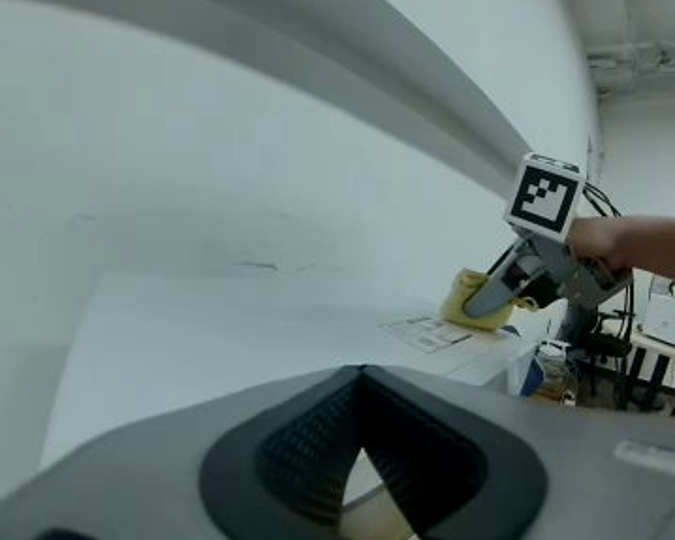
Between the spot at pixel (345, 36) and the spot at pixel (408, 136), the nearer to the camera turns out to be the spot at pixel (345, 36).
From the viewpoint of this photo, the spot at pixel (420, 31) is 0.42 metres away.
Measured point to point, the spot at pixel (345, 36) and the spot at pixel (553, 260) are 0.58 metres apart.
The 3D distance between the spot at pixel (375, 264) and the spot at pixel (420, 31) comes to 0.53 metres.
